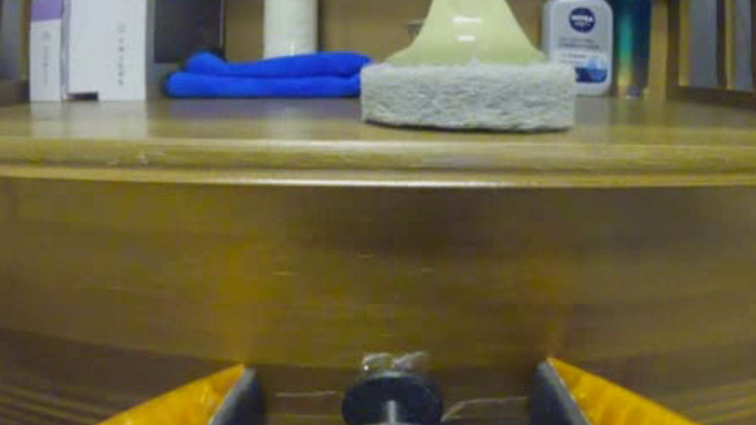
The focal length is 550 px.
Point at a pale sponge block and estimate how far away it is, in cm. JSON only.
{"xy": [420, 96], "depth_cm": 16.9}
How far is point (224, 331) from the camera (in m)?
0.140
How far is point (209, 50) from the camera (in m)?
0.434
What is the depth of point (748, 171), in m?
0.138
